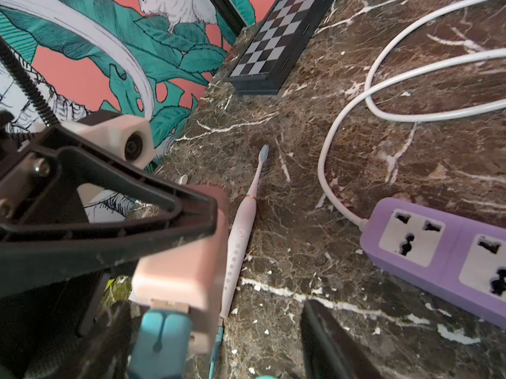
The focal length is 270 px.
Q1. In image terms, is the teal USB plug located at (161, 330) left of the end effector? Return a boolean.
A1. True

